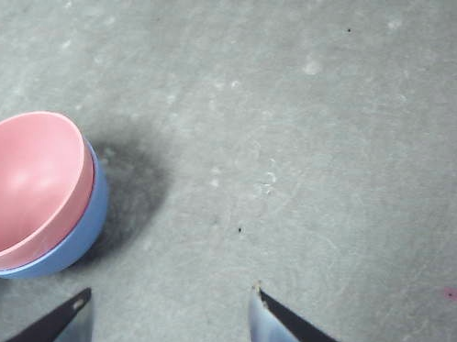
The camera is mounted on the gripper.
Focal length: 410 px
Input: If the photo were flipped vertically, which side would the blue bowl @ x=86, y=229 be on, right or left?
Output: Left.
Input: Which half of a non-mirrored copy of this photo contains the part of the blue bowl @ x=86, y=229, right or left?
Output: Left.
